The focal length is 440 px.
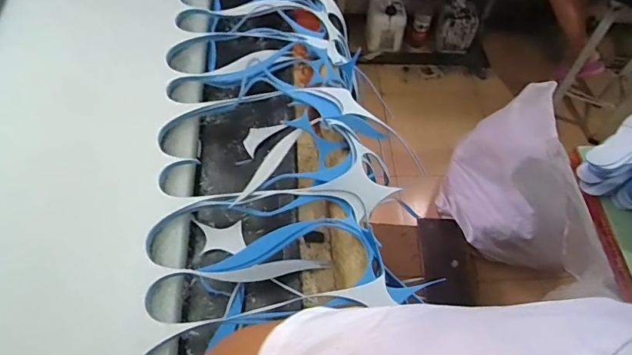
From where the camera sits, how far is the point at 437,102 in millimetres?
2332

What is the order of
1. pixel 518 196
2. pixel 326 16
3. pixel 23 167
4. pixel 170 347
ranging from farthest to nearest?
pixel 518 196
pixel 326 16
pixel 23 167
pixel 170 347

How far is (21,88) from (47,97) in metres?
0.037

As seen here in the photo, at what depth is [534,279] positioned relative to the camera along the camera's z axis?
1712 mm

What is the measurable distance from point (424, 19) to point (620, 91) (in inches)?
39.94

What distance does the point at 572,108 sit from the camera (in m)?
2.278

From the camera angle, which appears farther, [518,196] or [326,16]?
[518,196]

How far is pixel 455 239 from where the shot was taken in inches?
65.41

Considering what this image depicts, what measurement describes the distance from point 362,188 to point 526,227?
109.6 cm

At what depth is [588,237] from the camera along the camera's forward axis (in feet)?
4.285

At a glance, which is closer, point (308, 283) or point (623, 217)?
point (308, 283)

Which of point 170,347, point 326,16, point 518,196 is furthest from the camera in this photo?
point 518,196

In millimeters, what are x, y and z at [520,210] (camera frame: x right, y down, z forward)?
(699, 114, 1457)

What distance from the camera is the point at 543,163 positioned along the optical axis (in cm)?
129.7

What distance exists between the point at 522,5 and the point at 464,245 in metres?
1.284

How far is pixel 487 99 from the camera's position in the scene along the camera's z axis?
7.440 ft

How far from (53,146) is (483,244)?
1.375m

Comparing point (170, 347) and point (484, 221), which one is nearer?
point (170, 347)

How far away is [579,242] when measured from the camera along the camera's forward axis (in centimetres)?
134.3

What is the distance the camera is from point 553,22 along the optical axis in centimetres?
210.2

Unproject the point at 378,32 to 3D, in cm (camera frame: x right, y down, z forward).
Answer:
(32.5, -73.0, 230.0)

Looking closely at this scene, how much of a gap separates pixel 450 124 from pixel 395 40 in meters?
0.534

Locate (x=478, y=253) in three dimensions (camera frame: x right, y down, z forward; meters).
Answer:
(0.652, 0.306, 1.713)
